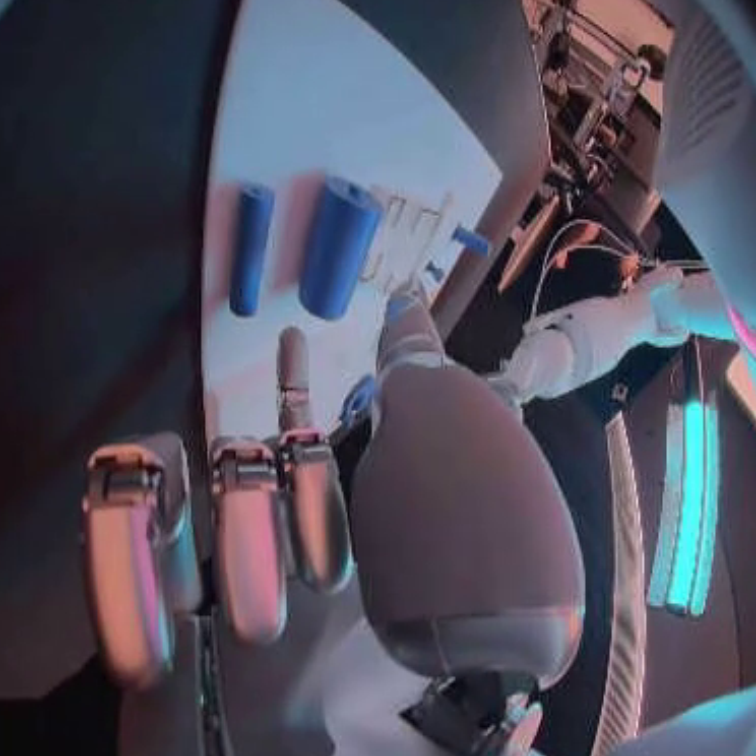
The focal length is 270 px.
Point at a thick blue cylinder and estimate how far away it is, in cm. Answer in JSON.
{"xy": [346, 222], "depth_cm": 12.5}
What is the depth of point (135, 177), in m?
0.064
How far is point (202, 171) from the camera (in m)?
0.082
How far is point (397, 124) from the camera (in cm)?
13.1
